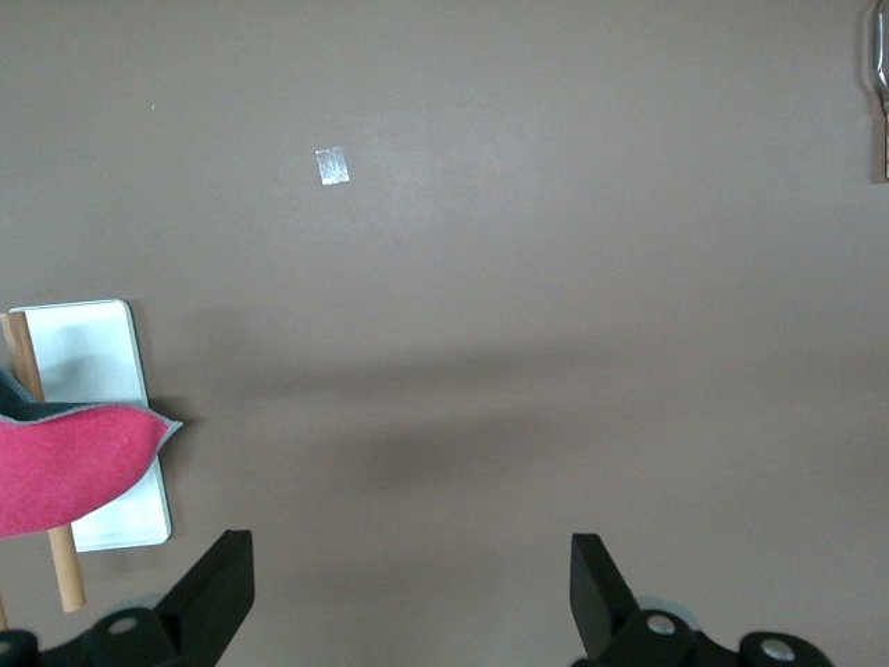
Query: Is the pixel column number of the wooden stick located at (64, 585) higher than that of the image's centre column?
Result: no
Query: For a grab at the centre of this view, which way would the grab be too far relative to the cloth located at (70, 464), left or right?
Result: right
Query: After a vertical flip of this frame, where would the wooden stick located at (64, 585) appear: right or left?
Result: left
